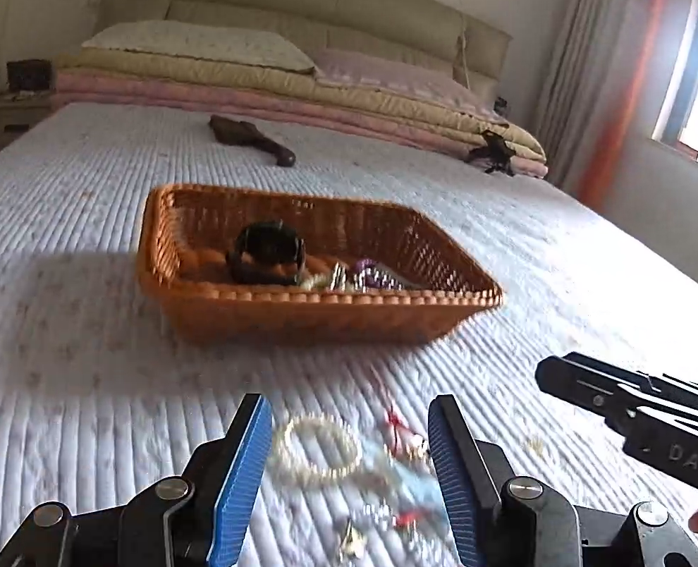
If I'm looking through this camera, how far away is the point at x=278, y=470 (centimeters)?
around 22.7 centimeters
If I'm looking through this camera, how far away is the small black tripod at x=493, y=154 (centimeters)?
around 139.4 centimeters
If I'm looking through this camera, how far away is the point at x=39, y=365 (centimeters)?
around 23.1 centimeters
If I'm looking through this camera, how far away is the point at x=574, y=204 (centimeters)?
around 136.2 centimeters
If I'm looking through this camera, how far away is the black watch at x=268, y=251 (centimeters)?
around 36.4 centimeters
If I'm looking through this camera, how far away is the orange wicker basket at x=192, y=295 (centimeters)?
around 24.7 centimeters
